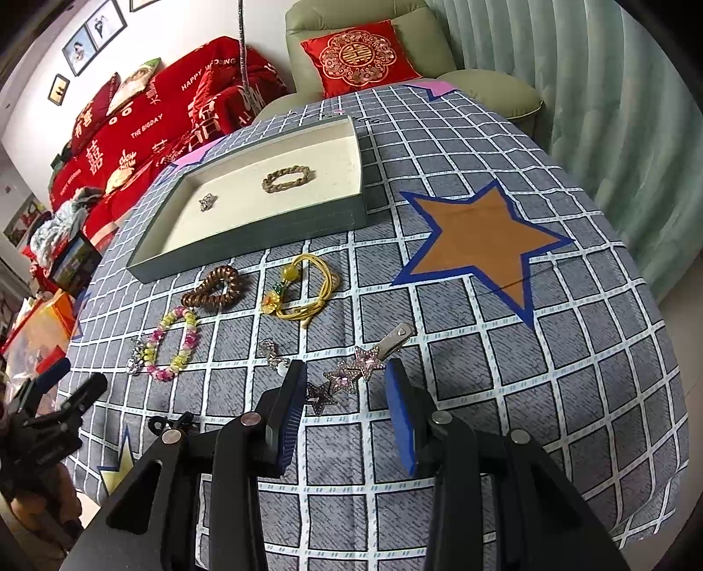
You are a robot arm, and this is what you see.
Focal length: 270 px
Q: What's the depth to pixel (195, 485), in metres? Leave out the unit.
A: 0.053
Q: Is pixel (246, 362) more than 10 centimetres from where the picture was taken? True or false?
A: true
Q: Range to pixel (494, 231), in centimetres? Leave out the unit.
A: 19.0
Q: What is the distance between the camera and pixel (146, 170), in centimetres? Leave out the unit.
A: 98.4
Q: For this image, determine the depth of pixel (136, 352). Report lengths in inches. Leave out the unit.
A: 8.5
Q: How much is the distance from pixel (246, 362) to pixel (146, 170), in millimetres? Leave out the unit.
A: 1424
